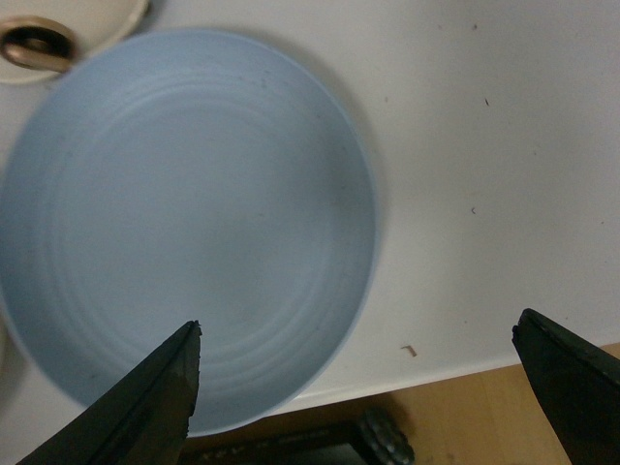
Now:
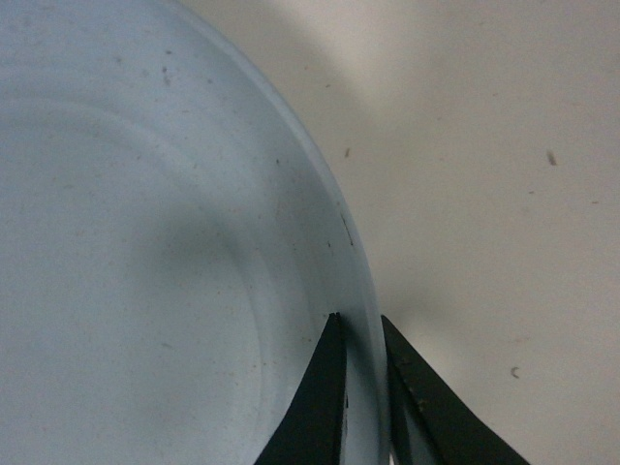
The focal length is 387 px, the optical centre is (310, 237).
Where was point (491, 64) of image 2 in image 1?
[464, 71]
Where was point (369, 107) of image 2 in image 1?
[404, 90]
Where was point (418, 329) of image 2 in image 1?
[429, 199]
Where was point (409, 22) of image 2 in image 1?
[424, 52]
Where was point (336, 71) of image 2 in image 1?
[388, 73]
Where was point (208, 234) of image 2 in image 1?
[325, 143]
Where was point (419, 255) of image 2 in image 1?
[430, 161]
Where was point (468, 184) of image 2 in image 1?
[454, 127]
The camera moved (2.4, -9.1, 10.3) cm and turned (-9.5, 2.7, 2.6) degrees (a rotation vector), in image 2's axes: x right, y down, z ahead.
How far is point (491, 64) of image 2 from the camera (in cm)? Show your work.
In image 1: (464, 71)
Lens distortion: small
Corrected for the turn = (464, 71) rotated by (9.5, -2.7, -2.6) degrees = (447, -15)
Parallax in y = -15 − 64 = -79 px
Pixels from centre = -15 − 237 = -252 px
Depth = (focal length × move down − pixels from centre × move ahead) ÷ parallax = (387 × (-9.1) − (-252) × 10.3) ÷ (-79) = (-3521.7 − (-2595.6)) ÷ (-79) = -926.1 ÷ (-79) = 11.7 cm
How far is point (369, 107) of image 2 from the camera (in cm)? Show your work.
In image 1: (404, 90)
Lens distortion: small
Corrected for the turn = (404, 90) rotated by (9.5, -2.7, -2.6) degrees = (383, 9)
Parallax in y = 9 − 107 = -98 px
Pixels from centre = 9 − 237 = -228 px
Depth = (focal length × move down − pixels from centre × move ahead) ÷ parallax = (387 × (-9.1) − (-228) × 10.3) ÷ (-98) = (-3521.7 − (-2348.4)) ÷ (-98) = -1173.3 ÷ (-98) = 12.0 cm
